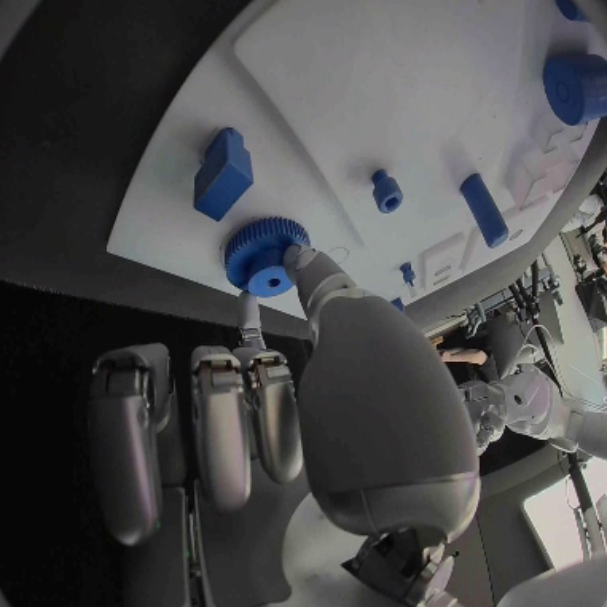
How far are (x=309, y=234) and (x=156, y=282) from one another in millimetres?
112

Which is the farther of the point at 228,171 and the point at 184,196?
the point at 184,196

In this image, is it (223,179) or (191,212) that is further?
(191,212)

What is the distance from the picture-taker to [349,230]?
0.152 meters

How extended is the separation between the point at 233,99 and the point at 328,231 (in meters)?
0.097

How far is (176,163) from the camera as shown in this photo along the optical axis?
73mm

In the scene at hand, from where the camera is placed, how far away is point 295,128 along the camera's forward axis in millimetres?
67

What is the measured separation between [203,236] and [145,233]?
0.032 m

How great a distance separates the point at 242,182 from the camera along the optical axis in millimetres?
70

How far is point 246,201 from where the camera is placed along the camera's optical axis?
10.4 cm

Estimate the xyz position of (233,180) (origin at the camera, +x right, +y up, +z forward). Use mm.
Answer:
(-24, 34, 68)

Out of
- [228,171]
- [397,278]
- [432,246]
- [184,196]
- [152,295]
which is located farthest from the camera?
[397,278]

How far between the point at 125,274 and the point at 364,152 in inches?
5.93

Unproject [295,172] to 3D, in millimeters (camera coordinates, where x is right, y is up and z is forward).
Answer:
(-4, 51, 99)

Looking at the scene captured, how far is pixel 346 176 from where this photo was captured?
91 mm

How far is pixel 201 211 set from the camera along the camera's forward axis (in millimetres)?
73

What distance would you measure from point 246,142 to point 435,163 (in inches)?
3.67

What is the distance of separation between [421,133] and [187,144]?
97 mm

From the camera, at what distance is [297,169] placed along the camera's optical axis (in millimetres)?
97

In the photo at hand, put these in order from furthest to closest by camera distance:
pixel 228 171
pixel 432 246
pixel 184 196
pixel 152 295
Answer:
pixel 432 246 → pixel 152 295 → pixel 184 196 → pixel 228 171

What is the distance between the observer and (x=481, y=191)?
3.92 inches

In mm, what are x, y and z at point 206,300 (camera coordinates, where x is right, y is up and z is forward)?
(-83, 3, 174)

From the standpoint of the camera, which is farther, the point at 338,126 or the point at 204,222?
the point at 204,222
